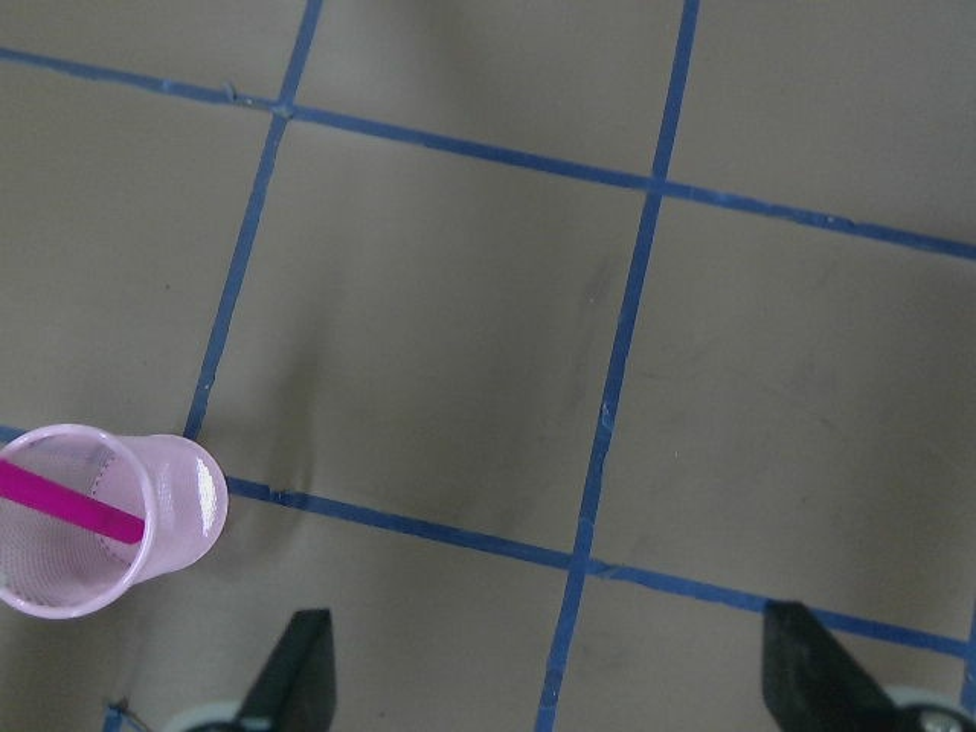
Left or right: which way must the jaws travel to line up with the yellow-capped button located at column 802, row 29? No yellow-capped button in view.
Locate the pink pen with one point. column 69, row 505
